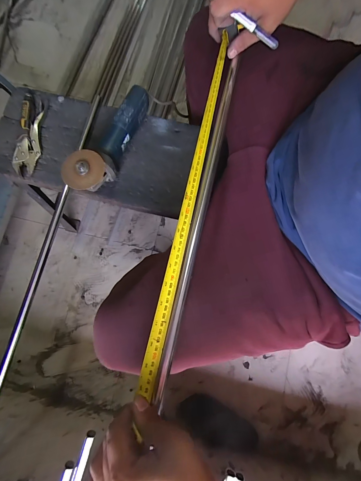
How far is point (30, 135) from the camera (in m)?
0.576
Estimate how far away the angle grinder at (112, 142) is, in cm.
56.2
